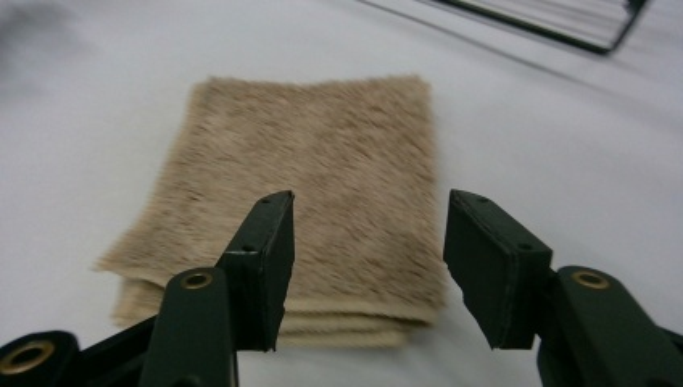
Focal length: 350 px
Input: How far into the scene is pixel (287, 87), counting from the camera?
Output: 18.7 cm.
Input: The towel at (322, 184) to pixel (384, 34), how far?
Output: 12.8 cm.
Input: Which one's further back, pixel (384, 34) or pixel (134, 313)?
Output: Pixel (384, 34).
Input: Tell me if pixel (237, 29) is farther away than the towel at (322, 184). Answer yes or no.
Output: Yes.
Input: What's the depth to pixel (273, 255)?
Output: 7.5 cm.
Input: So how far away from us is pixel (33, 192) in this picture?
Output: 19.6 cm.
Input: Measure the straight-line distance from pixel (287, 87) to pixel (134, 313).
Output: 12.6 cm.
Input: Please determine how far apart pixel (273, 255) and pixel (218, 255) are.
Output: 7.7 cm.
